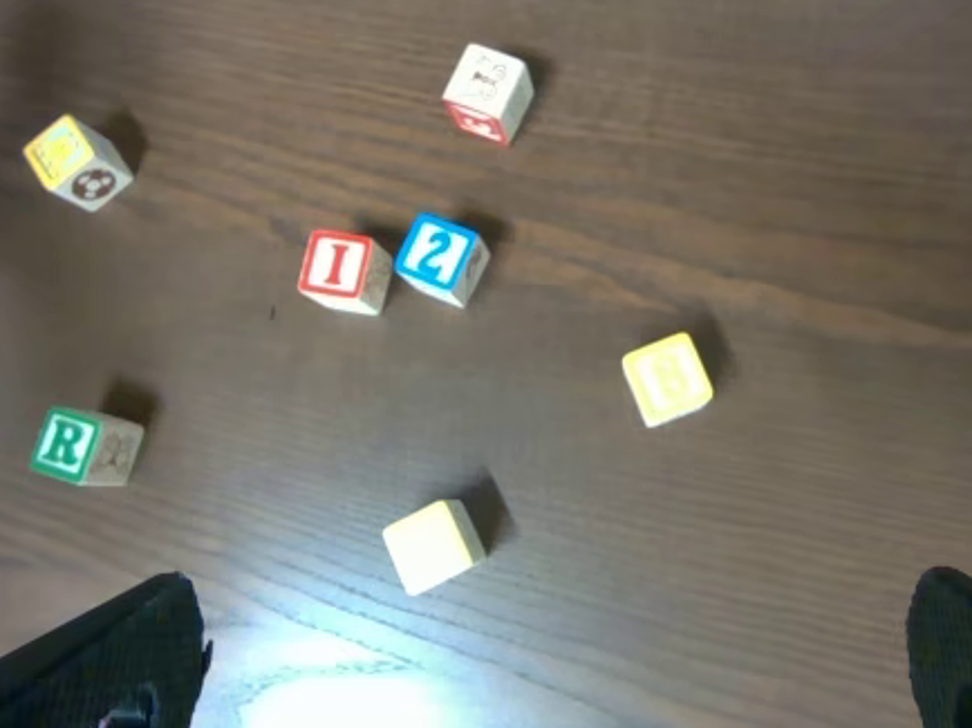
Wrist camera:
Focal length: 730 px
Q1. If a reach ended at the red-and-white block at (343, 283) instead of the yellow block at (61, 151), which way must the arm go to fix it, left or right?
1) right
2) left
A1. 2

Q2. If the robot was trying to centre the yellow block at (61, 151), did its aim overshoot to the right?
1) no
2) yes
A2. 2

